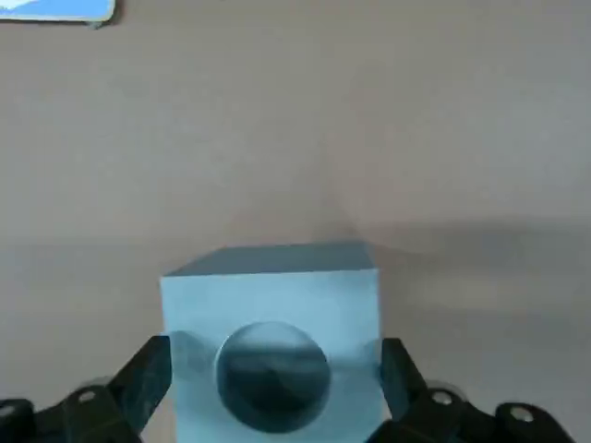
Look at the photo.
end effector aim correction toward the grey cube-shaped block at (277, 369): left: 0.0 inches, then down: 0.5 inches
